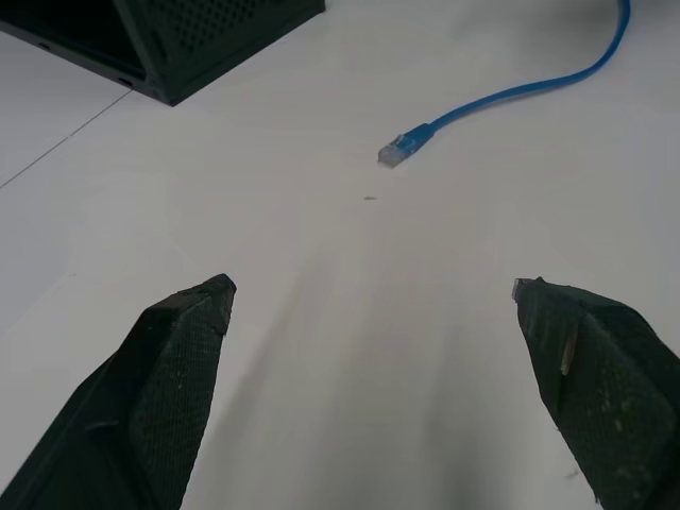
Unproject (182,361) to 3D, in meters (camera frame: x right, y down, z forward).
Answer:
(-0.027, 0.018, 0.073)

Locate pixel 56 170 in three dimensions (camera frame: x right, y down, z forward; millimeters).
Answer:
(-179, -55, 263)

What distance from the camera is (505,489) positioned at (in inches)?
5.00

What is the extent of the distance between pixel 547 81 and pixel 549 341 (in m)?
0.243

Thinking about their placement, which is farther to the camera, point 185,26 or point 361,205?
point 185,26

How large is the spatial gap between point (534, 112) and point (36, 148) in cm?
32.7

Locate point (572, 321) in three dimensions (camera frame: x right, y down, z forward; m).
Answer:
(0.043, 0.012, 0.076)

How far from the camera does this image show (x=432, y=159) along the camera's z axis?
9.50 inches

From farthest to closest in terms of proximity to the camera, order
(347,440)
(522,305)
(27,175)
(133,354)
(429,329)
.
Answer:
(27,175), (429,329), (347,440), (522,305), (133,354)

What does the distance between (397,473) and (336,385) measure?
0.128 feet

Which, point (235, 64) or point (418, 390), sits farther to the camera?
point (235, 64)

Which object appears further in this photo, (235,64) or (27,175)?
(235,64)

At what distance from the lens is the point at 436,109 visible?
10.51 inches

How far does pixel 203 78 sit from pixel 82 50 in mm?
115

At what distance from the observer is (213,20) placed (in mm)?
307

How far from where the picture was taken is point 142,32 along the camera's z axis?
267 millimetres

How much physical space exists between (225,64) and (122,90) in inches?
3.19

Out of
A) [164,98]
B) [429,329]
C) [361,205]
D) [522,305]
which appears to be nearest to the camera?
[522,305]

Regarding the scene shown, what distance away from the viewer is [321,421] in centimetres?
15.5

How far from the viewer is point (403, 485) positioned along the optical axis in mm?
138

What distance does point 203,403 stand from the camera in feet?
0.276

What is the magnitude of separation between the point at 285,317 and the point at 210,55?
0.778 ft

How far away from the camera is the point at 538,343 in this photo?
8.9 centimetres
